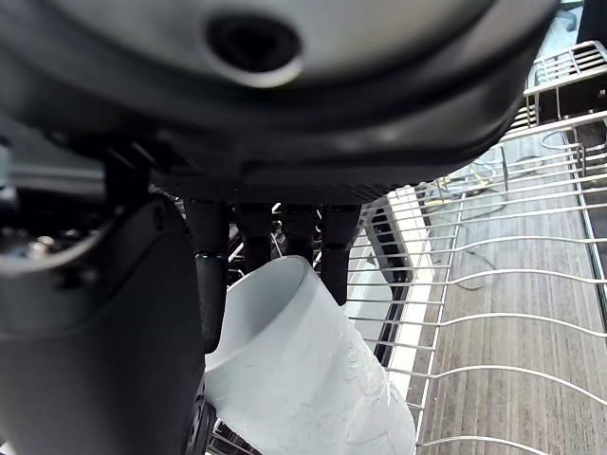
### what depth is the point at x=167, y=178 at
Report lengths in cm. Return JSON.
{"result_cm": 6.1}

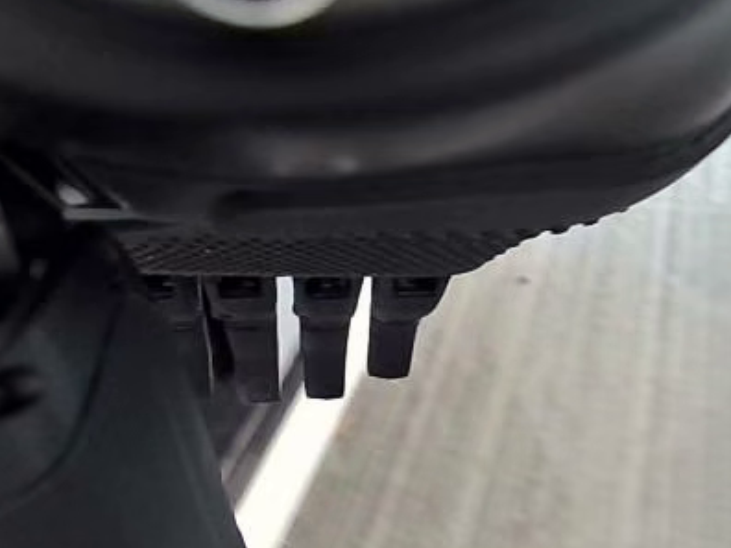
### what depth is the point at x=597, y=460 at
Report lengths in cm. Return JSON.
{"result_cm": 61.4}

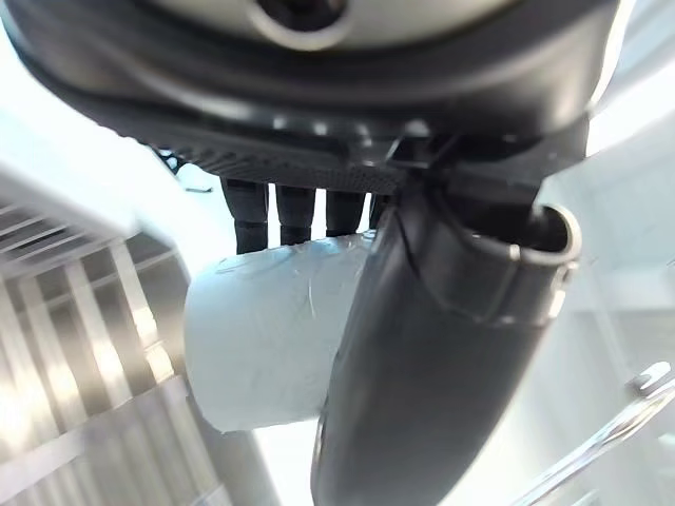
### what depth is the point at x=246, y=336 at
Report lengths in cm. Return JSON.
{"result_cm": 9.1}

